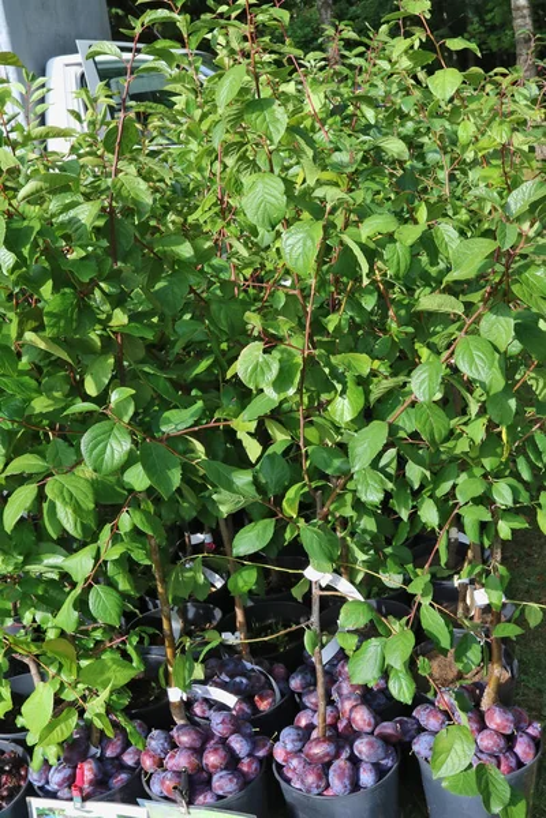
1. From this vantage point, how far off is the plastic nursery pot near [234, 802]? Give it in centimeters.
249.5 centimeters.
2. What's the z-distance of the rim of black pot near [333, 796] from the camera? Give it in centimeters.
248.8 centimeters, roughly.
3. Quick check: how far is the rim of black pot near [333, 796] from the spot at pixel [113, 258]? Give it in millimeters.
It comes to 1144 millimeters.
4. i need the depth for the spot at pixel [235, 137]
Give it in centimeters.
The spot at pixel [235, 137] sits about 229.4 centimeters away.
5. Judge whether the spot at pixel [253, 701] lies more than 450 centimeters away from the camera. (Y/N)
N
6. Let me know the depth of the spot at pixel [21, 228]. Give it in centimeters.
Roughly 205.3 centimeters from the viewpoint.
